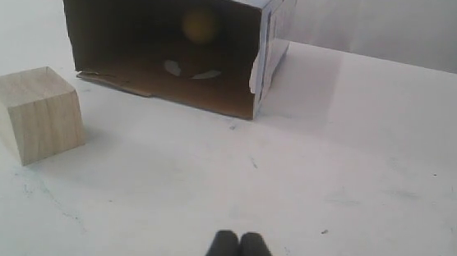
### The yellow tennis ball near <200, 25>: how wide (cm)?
A gripper closing on the yellow tennis ball near <200, 25> needs an opening of about 5.9 centimetres.

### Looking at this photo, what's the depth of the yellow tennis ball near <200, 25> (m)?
The camera is separated from the yellow tennis ball near <200, 25> by 0.647 metres.

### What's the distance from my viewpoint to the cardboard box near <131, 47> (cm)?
From the lens, the cardboard box near <131, 47> is about 60.9 centimetres away.

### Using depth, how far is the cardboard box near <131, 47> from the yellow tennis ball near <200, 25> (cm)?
The distance separating the cardboard box near <131, 47> and the yellow tennis ball near <200, 25> is roughly 11.7 centimetres.

